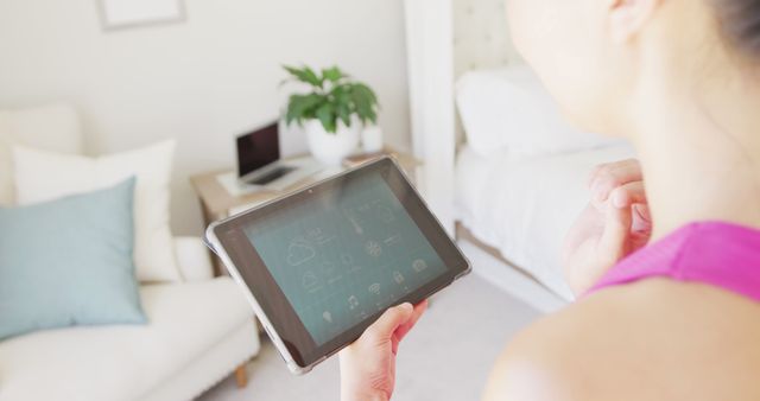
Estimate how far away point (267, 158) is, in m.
2.281
